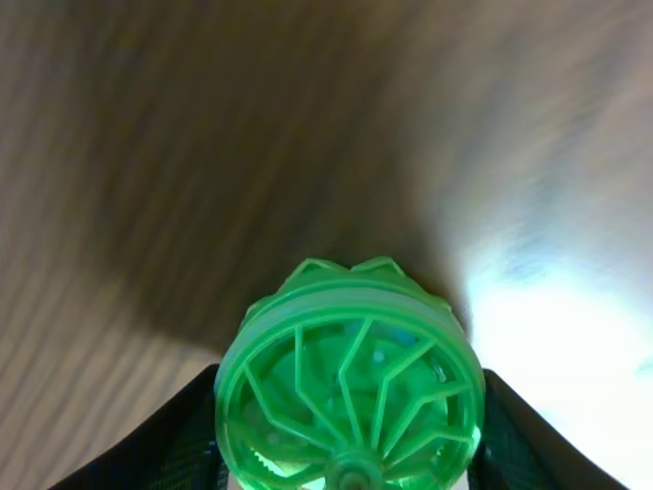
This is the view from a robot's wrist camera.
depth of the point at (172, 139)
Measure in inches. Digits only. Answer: 3.6
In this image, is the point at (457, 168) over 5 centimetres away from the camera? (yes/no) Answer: yes
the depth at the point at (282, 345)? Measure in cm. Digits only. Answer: 7.4
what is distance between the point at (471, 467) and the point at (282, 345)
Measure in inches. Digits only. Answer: 1.6
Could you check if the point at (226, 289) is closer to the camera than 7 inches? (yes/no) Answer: yes
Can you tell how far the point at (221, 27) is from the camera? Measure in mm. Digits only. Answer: 83
